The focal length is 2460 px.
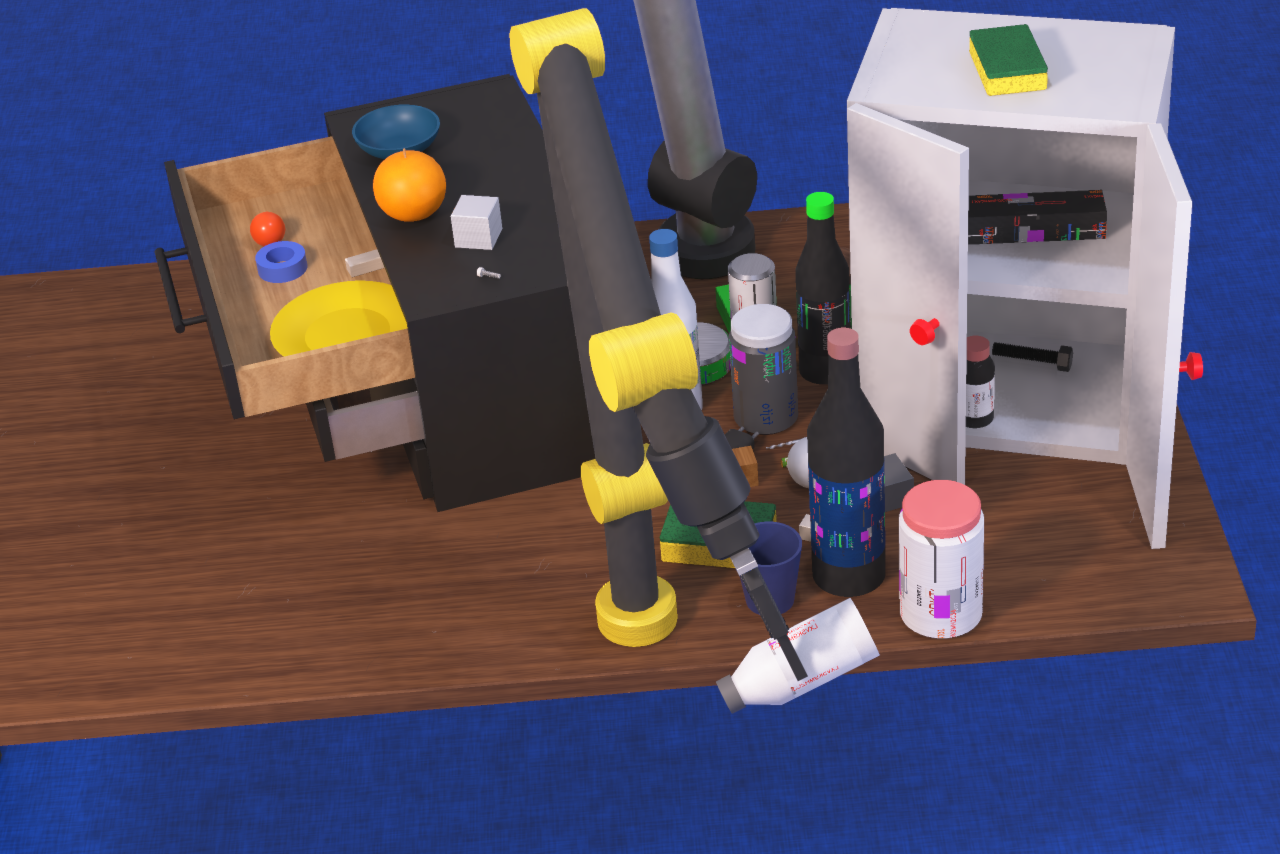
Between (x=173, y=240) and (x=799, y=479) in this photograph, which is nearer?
(x=799, y=479)

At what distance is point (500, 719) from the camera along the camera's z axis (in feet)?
12.039

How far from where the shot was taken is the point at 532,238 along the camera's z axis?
2.625 metres

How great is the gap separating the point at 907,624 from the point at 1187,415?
70.89 inches

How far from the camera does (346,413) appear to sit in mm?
2580

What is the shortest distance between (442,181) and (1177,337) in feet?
2.627

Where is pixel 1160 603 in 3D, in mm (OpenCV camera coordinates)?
(524, 178, 2474)

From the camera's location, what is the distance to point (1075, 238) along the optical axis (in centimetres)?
260.2

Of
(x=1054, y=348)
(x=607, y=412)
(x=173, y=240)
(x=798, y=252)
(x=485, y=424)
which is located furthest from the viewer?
(x=173, y=240)

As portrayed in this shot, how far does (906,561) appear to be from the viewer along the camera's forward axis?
2415mm

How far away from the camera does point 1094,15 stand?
5233 millimetres

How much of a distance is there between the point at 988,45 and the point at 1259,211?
226.5 centimetres

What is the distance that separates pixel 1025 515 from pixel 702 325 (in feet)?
1.547

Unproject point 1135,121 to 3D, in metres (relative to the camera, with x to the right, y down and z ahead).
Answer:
(0.483, -0.298, 2.396)

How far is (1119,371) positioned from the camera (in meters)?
2.756

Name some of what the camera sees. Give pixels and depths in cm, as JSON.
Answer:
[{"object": "jar", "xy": [763, 369], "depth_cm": 267.5}, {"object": "bowl", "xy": [396, 130], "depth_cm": 281.2}]

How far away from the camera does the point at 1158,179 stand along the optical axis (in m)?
2.356

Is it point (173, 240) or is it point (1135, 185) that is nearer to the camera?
point (1135, 185)
